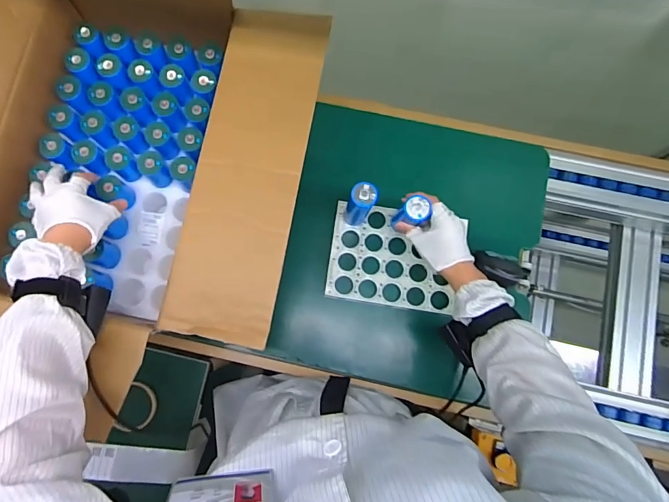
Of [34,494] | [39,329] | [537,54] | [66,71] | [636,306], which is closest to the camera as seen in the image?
[34,494]

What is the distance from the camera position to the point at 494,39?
1.986 metres

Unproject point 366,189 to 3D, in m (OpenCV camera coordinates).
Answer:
(0.047, -0.095, 0.655)

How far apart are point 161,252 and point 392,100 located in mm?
2069

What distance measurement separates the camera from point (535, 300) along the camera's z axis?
134.7 cm

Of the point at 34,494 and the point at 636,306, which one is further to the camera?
the point at 636,306

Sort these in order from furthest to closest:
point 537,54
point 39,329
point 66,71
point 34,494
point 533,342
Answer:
point 537,54
point 66,71
point 533,342
point 39,329
point 34,494

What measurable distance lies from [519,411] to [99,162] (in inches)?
26.60

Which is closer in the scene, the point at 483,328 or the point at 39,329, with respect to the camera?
the point at 39,329

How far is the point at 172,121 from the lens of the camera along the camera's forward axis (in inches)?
26.30

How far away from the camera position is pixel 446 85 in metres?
2.198

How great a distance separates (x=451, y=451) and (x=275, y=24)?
579 millimetres

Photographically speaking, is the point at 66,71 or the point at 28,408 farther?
the point at 66,71

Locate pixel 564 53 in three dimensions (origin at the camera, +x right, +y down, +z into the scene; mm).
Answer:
(917, -797, 1794)

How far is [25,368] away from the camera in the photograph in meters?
0.354

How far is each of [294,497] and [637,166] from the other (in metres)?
1.033

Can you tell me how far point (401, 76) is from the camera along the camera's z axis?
2343mm

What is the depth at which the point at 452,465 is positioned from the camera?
0.337 metres

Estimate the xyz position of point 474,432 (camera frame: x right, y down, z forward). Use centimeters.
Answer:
(24.4, 32.3, 77.2)

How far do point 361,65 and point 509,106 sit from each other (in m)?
0.846

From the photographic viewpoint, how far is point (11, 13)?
1.828ft

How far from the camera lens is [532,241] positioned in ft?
2.803

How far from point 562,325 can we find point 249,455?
1.121 metres
